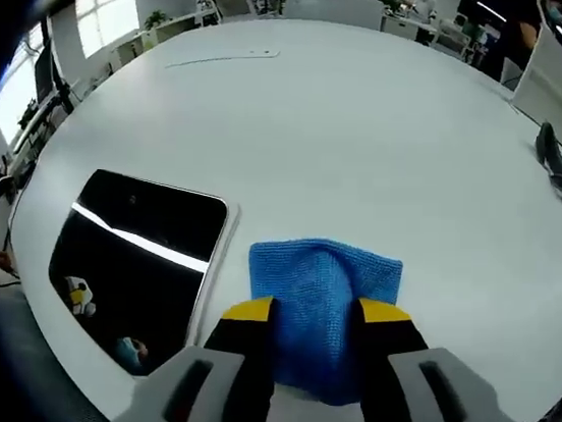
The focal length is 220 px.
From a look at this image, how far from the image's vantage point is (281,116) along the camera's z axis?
0.226 metres

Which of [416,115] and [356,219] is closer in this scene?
[356,219]

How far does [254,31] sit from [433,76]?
60.1 cm

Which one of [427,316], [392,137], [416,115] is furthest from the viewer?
[416,115]

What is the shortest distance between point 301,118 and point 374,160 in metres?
0.094

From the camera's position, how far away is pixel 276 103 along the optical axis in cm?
24.3

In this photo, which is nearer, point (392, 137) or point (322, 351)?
point (322, 351)

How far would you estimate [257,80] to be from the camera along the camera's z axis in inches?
11.38

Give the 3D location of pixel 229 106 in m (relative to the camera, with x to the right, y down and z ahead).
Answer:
(-0.069, -0.133, 0.247)

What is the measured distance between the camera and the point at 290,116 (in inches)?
8.88

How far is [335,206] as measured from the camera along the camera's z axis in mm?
159

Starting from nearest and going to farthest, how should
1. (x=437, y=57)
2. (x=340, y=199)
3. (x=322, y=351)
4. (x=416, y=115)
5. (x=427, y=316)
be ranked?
(x=322, y=351), (x=427, y=316), (x=340, y=199), (x=416, y=115), (x=437, y=57)

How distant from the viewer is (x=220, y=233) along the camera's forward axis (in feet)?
0.480

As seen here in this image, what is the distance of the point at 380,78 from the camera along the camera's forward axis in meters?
0.294

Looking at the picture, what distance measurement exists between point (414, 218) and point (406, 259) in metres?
0.038

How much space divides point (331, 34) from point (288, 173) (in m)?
0.647

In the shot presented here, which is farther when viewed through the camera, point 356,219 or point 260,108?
point 260,108

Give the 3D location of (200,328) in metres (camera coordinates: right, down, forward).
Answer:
(-0.053, 0.074, 0.115)

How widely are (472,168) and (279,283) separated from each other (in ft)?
0.841

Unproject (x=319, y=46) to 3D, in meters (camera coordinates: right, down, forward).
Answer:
(0.082, -0.402, 0.405)

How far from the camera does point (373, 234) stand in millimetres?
144

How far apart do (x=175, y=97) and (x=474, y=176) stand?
0.441m

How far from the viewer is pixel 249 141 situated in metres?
0.205
